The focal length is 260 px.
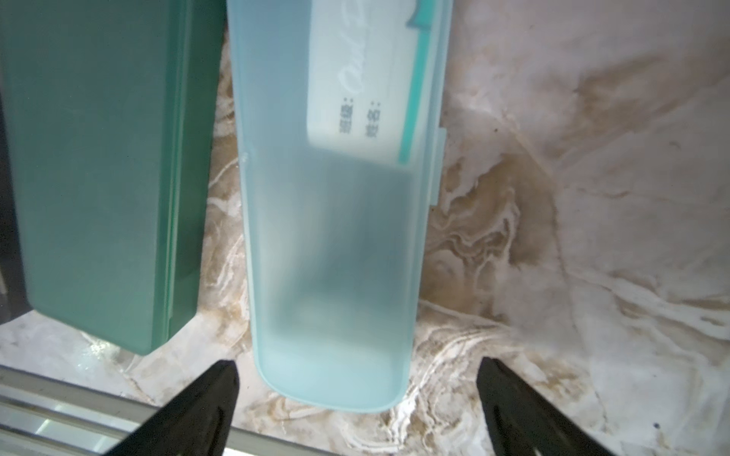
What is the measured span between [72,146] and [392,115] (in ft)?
0.40

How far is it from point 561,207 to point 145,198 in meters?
0.16

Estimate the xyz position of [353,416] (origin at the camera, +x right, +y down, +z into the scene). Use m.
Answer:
(-0.004, 0.100, 0.145)

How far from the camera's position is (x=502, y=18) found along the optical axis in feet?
0.29

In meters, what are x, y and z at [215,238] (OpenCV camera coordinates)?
(-0.072, 0.005, 0.127)

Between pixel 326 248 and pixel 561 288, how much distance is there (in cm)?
10.1

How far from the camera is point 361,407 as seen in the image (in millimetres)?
118

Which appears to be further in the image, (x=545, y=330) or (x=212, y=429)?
(x=545, y=330)

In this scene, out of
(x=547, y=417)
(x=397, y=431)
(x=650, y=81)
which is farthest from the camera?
(x=397, y=431)

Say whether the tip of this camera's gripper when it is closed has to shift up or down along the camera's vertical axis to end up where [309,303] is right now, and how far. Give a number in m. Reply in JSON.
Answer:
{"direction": "up", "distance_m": 0.021}

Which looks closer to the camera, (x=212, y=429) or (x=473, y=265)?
(x=212, y=429)

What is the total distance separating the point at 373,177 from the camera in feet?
0.30

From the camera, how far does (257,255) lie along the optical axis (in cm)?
10.5

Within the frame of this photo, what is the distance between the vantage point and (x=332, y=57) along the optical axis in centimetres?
8.3

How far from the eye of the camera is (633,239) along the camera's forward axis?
10.0 cm

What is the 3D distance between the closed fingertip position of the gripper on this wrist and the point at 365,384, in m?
0.02

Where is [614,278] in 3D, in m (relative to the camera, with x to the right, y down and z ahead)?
(0.105, 0.020, 0.105)

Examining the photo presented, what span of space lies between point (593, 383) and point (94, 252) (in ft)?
0.75

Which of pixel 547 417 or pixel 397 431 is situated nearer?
pixel 547 417

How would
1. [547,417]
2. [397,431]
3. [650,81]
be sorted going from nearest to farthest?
[547,417] < [650,81] < [397,431]

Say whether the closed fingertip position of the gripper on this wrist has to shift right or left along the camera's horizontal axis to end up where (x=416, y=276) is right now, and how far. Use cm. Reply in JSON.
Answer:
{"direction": "right", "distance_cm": 2.2}

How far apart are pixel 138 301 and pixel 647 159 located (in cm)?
20.9

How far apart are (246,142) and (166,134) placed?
28 millimetres

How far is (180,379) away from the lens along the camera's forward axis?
0.16 meters

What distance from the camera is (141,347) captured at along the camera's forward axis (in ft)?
0.39

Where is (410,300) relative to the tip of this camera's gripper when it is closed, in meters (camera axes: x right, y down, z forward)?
(0.020, -0.024, 0.006)

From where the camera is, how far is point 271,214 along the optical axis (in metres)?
0.10
